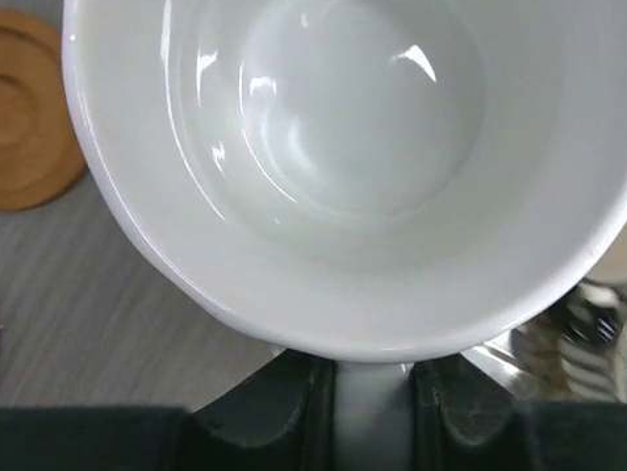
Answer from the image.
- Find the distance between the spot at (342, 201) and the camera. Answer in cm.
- Roughly 12.8 centimetres
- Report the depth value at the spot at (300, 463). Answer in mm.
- Roughly 80 millimetres
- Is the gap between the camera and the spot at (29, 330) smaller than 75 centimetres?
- Yep
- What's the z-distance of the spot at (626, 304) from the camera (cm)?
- Roughly 26.0 centimetres
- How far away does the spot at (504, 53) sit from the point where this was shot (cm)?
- Roughly 11.4 centimetres
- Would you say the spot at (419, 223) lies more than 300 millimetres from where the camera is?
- Nope
